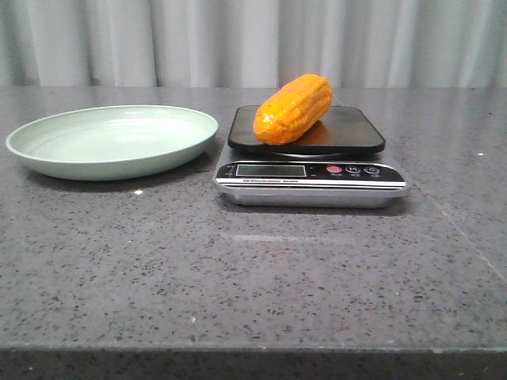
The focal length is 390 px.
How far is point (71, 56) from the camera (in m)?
0.753
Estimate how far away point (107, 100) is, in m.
0.836
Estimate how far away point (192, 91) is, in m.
0.770
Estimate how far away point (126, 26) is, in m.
0.720
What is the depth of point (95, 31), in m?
0.791
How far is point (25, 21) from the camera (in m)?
0.797
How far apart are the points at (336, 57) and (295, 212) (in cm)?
54.2
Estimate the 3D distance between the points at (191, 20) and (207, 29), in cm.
3.3
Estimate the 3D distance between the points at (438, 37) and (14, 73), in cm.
86.6
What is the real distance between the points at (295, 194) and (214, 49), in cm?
58.0
